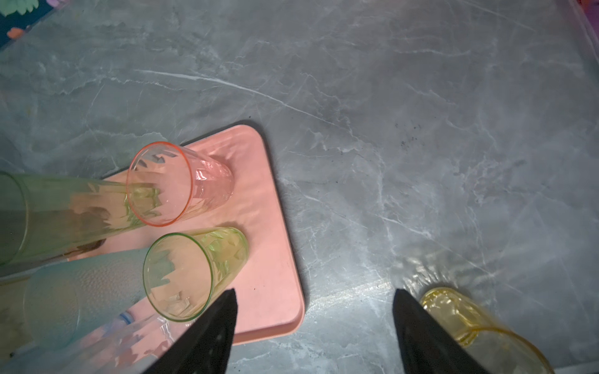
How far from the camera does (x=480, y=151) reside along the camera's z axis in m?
0.24

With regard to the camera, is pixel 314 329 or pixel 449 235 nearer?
pixel 449 235

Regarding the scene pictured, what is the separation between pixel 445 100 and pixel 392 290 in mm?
223

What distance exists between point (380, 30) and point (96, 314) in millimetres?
441

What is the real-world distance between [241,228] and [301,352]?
174mm

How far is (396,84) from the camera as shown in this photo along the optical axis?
262 mm

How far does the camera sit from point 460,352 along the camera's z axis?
6.1 centimetres

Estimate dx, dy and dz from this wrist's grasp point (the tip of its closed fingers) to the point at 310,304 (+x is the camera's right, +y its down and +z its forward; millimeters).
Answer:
(3, 100, 183)

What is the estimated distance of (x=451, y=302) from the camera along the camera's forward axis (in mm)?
237

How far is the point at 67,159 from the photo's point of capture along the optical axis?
372 mm

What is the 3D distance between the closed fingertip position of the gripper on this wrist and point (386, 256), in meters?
0.19

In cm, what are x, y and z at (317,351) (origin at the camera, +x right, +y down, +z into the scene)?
(1.2, 20.7, 27.5)

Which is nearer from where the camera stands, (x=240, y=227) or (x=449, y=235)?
(x=449, y=235)

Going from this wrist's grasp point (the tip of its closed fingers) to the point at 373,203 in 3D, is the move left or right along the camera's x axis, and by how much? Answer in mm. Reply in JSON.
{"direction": "right", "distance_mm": 82}

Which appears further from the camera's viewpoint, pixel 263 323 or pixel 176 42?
pixel 176 42

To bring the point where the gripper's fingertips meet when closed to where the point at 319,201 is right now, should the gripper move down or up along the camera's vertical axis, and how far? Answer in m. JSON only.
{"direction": "up", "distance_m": 0.028}

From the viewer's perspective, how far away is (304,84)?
0.29m

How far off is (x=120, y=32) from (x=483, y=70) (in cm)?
54.3

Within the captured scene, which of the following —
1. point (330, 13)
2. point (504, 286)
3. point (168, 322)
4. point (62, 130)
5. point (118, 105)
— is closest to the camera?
point (504, 286)

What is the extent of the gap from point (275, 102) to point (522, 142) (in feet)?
0.97

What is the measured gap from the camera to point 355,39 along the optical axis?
0.896 ft

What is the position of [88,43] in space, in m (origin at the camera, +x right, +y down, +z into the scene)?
(-0.386, -0.226, 0.367)

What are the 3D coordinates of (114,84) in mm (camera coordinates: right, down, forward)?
(-327, -155, 354)

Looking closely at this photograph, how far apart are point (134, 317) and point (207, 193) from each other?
0.870 feet

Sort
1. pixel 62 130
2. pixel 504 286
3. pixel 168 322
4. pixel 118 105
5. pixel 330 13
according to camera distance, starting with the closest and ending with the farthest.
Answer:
pixel 504 286 < pixel 330 13 < pixel 168 322 < pixel 118 105 < pixel 62 130

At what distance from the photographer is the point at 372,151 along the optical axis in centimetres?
26.6

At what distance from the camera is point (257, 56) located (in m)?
0.30
